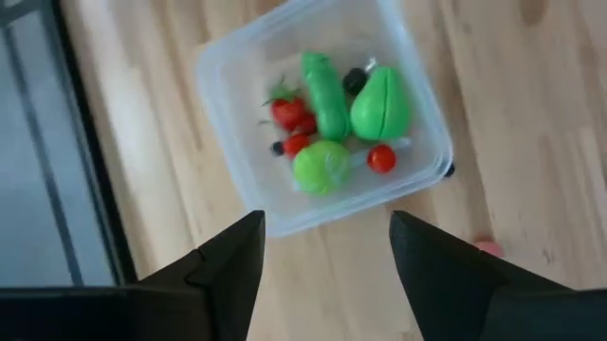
Guess how far the tupperware at [285, 203] is from the lens. approximately 32.3 cm
quick check: point [122, 295] or point [487, 157] closer to cam? point [122, 295]
Please determine whether point [118, 210] is closer to the camera than point [200, 313]. Answer yes or no. no
Distance of point [304, 153] from the lens? approximately 26.9 cm
Tell me which of point [399, 262] and point [258, 57] sits nearer to the lens. point [399, 262]
